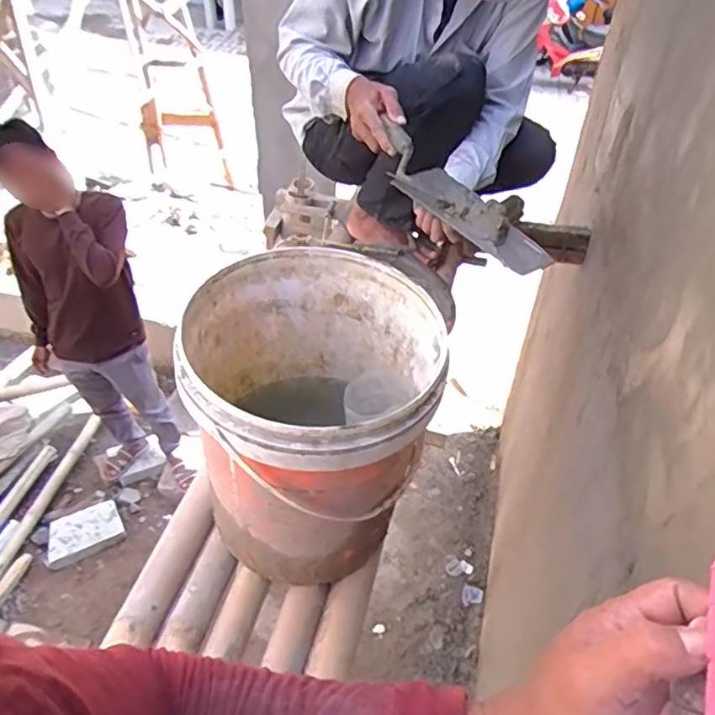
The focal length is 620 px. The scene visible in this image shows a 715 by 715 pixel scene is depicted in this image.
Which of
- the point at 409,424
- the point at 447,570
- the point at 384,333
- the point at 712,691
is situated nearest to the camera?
the point at 712,691

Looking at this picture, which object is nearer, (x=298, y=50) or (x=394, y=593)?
(x=298, y=50)

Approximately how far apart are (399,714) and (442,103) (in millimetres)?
1038

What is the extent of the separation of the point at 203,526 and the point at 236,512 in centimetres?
19.2

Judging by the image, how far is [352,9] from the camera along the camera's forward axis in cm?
108.3

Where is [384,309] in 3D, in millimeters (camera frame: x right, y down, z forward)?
(37, -65, 832)

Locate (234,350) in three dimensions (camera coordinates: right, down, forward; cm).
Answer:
(-17.1, -1.0, 86.5)

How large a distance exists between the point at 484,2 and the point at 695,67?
39.0 cm

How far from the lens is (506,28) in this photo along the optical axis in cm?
118.4

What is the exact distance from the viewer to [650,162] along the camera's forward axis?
116.6 cm

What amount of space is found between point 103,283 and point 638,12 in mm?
1905

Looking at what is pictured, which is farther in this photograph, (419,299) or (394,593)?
(394,593)

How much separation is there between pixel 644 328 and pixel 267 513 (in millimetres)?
649

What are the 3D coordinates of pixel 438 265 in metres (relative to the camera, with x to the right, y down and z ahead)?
(0.186, -0.211, 1.428)

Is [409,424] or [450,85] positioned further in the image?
[450,85]

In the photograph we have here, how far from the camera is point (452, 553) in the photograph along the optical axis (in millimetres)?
2688

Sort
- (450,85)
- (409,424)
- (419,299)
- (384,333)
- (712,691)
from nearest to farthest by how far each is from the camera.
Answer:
(712,691) → (409,424) → (419,299) → (384,333) → (450,85)

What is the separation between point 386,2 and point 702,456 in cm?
91.6

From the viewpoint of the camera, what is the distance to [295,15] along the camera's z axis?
1148mm

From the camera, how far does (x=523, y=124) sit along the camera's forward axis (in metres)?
1.251

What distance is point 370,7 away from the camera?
1.097 m

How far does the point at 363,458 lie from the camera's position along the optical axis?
2.097 ft

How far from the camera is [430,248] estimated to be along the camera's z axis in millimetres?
1439
